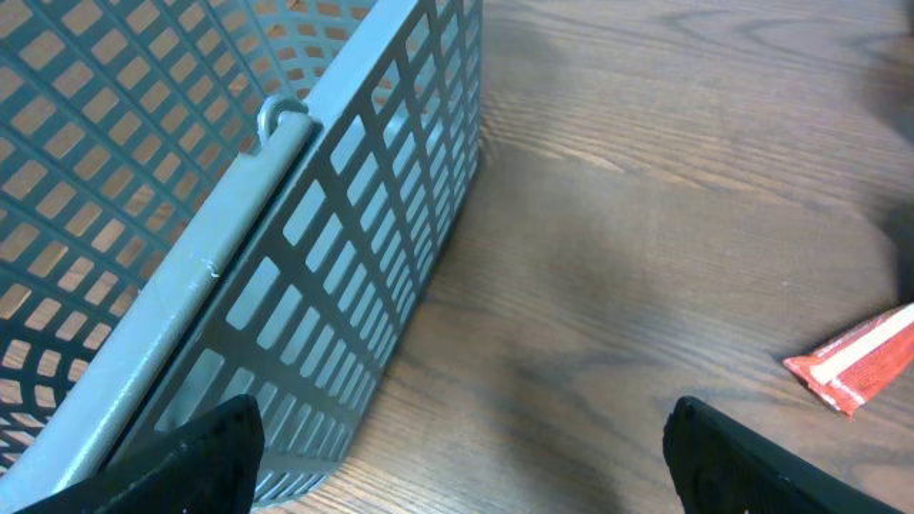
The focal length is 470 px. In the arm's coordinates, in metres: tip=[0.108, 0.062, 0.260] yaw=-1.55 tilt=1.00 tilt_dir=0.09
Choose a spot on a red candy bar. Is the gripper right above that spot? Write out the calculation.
Red candy bar: pixel (859, 363)
Spot straight below the gripper: (497, 499)
Gap right in the image ≈ 0.274 m
Gap up in the image ≈ 0.090 m
Image right, in the arm's axes = (cos(yaw), sin(yaw)) = (cos(-1.55), sin(-1.55)) = (0.021, -1.000)
Image up, in the arm's axes = (-sin(yaw), cos(yaw)) = (1.000, 0.021)
Move = gap right × image right + gap up × image up = 0.274 × (0.021, -1.000) + 0.090 × (1.000, 0.021) = (0.096, -0.272) m
Goal = tip + move = (0.108, 0.062) + (0.096, -0.272) = (0.204, -0.210) m
Distance to move = √(0.096² + (-0.272)²) = 0.288 m
Lined up (within 0.02 m)? 0.288 ≥ 0.02, so no
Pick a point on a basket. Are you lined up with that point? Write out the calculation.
Basket: pixel (214, 271)
Spot straight below the gripper: (497, 499)
Gap right in the image ≈ -0.062 m
Gap up in the image ≈ 0.036 m
Image right, in the arm's axes = (cos(yaw), sin(yaw)) = (cos(-1.55), sin(-1.55)) = (0.021, -1.000)
Image up, in the arm's axes = (-sin(yaw), cos(yaw)) = (1.000, 0.021)
Move = gap right × image right + gap up × image up = -0.062 × (0.021, -1.000) + 0.036 × (1.000, 0.021) = (0.035, 0.063) m
Goal = tip + move = (0.108, 0.062) + (0.035, 0.063) = (0.143, 0.125) m
Distance to move = √(0.035² + 0.063²) = 0.072 m
Lined up (within 0.02 m)? 0.072 ≥ 0.02, so no
